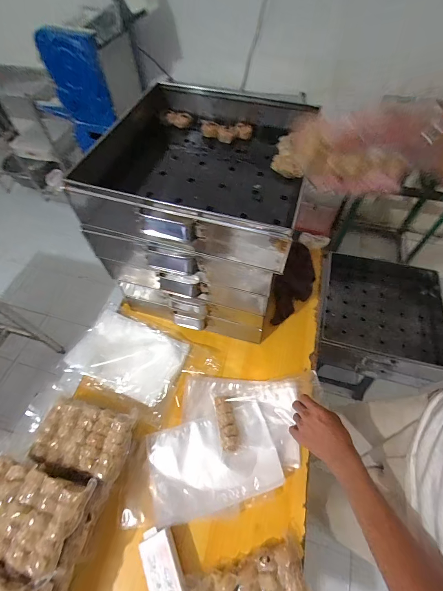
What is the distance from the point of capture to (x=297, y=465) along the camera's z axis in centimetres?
60.2

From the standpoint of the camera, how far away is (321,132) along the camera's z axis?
0.65 m

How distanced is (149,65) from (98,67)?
1.106ft

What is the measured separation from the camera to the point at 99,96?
4.099 feet

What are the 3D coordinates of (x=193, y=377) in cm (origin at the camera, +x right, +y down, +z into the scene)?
(-7.0, 20.6, 69.3)

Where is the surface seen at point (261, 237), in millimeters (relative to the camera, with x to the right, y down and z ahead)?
(62, -91, 429)

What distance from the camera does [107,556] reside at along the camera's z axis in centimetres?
53.7

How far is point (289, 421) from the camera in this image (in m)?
0.61

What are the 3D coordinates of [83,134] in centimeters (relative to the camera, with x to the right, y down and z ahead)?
(-75.9, -88.4, 150.9)

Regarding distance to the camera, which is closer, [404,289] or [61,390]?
[61,390]

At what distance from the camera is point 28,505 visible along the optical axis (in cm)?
46.6

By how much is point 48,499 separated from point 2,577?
11.4cm

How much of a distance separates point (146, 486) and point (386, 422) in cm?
53.6

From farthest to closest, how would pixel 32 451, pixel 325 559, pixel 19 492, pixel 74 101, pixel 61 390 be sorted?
pixel 74 101 → pixel 325 559 → pixel 61 390 → pixel 32 451 → pixel 19 492

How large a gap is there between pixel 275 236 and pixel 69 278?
1673 mm

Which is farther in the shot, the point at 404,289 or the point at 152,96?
the point at 404,289

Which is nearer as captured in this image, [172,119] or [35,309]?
[172,119]

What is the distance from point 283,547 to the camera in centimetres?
51.6

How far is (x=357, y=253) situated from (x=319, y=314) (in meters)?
1.59

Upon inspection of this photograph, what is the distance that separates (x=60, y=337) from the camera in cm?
153.3

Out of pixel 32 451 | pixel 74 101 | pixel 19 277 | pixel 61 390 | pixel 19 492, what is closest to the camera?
pixel 19 492

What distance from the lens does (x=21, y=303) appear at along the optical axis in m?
1.64
